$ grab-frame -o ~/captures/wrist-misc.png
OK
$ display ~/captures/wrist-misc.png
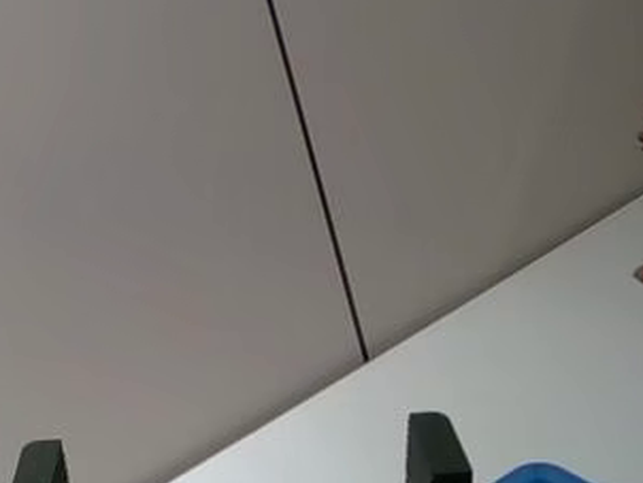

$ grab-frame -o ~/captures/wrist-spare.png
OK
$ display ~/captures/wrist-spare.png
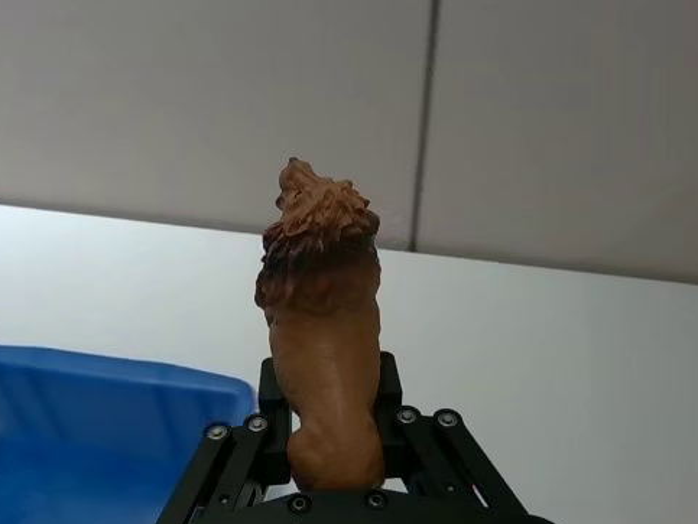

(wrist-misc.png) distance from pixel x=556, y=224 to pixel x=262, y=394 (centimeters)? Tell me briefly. Somewhere around 29.0 cm.
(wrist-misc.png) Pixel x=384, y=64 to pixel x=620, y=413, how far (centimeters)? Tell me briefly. Just about 26.4 cm.
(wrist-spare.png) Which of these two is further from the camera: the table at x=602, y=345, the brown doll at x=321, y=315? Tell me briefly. Looks like the table.
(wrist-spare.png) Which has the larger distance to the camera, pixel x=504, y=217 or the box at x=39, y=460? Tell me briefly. Looks like pixel x=504, y=217.
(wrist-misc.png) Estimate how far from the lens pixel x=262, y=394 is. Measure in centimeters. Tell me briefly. Somewhere near 59.0 cm.
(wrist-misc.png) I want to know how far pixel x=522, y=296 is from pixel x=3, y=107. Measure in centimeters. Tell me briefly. Roughly 39.9 cm in a straight line.
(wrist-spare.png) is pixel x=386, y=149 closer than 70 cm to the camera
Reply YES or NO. YES
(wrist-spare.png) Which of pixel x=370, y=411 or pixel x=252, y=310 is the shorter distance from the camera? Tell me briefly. Should be pixel x=370, y=411.
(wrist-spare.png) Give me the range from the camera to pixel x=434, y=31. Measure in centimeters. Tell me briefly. Depth: 38.6 cm.
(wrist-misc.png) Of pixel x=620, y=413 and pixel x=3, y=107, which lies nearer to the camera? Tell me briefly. Pixel x=3, y=107 is closer.
